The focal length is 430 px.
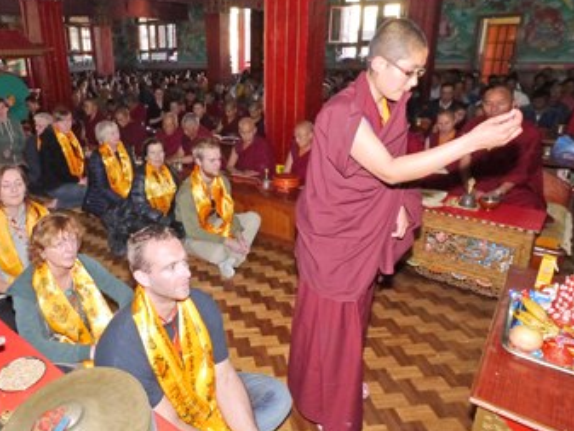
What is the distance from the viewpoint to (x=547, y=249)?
440 cm

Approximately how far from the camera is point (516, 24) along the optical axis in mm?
13511

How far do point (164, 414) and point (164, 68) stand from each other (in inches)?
845

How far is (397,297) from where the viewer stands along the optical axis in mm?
4340

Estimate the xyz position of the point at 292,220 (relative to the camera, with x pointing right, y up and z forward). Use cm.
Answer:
(1, -4, 494)

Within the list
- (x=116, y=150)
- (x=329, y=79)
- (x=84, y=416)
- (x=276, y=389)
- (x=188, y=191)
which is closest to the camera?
(x=84, y=416)

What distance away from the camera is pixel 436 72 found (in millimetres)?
14087

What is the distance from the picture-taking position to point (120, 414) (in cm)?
112

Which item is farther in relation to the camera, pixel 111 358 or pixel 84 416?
pixel 111 358

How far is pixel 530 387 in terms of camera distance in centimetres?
212

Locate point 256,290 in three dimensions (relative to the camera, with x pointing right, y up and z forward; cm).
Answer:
(-34, -72, 430)

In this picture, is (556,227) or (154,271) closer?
(154,271)

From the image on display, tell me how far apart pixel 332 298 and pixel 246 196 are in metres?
2.90

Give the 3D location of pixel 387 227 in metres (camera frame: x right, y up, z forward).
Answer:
(0.49, -0.05, 2.35)

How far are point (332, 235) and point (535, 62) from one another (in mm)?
13594

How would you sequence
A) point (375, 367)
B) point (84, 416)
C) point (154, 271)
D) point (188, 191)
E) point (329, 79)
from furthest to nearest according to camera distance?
point (329, 79), point (188, 191), point (375, 367), point (154, 271), point (84, 416)

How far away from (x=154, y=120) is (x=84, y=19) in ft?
45.8

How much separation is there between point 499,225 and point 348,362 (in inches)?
89.4

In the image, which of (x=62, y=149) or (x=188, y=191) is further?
(x=62, y=149)

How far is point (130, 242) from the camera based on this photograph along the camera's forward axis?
1.69 metres

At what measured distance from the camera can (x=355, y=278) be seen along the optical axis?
2.36 m

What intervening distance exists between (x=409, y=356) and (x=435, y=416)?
0.56 meters

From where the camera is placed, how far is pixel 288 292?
4328 mm
